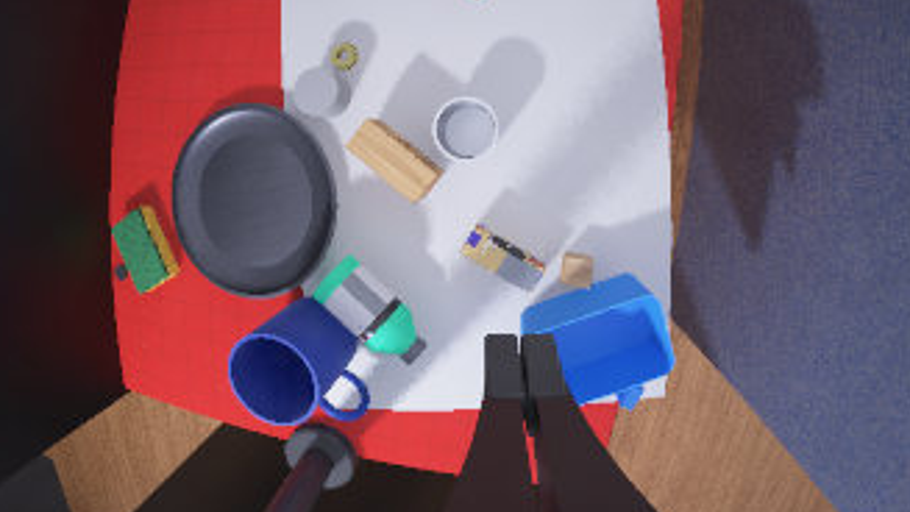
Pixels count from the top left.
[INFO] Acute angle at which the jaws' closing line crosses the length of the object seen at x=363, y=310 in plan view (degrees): 43
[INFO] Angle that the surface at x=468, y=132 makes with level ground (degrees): 0
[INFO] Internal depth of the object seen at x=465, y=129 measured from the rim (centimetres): 4.9
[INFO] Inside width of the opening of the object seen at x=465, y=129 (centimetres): 5.3
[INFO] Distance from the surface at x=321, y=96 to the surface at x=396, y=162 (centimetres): 10.2
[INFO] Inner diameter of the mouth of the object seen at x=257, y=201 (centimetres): 20.6
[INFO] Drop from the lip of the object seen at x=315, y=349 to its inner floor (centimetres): 11.6
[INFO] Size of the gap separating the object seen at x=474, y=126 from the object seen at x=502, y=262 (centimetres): 6.1
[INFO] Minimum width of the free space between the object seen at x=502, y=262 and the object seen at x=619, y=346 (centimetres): 2.1
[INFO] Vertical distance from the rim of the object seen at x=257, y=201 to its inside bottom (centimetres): 1.3
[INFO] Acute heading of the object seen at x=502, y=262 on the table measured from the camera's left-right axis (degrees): 30
